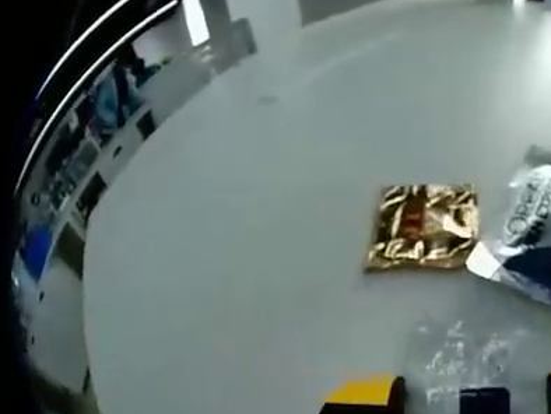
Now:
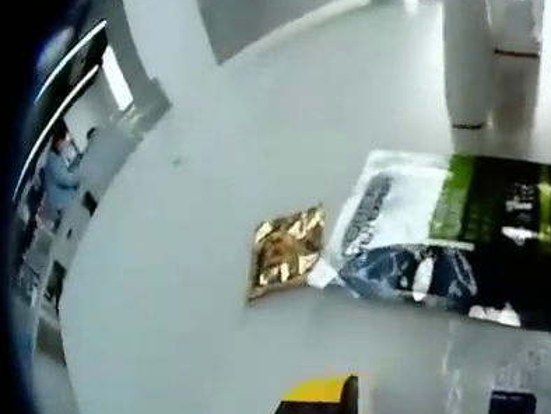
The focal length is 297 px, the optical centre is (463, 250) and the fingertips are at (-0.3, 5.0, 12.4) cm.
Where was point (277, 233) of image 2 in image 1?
[412, 202]
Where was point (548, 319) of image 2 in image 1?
out of view
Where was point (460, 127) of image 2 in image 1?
out of view
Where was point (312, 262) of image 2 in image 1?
[465, 245]
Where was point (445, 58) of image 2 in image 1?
out of view
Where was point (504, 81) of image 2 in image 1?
out of view
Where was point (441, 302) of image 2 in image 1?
out of view
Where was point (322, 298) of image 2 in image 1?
[472, 287]
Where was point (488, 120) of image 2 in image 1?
out of view
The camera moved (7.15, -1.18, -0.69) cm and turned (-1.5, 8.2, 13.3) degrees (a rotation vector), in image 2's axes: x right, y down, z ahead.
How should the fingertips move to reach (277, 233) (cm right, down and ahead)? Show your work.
Match in image 1: (412, 202)
Lens distortion: too large to triangulate
Depth: about 18.3 cm
Right of the camera: about -13.4 cm
Down from the camera: about -1.3 cm
From the fingertips = (right, down, depth) - fingertips = (-13.4, -1.3, 18.3) - (-0.3, 5.0, 12.4) = (-13.1, -6.3, 5.9) cm
Between the fingers? no
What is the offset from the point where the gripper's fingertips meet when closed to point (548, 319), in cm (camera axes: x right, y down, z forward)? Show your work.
Match in image 1: out of view, so can't triangulate
Depth: about 14.4 cm
Right of the camera: about 4.3 cm
Down from the camera: about 3.5 cm
From the fingertips = (right, down, depth) - fingertips = (4.3, 3.5, 14.4) - (-0.3, 5.0, 12.4) = (4.6, -1.5, 2.0) cm
Between the fingers? no
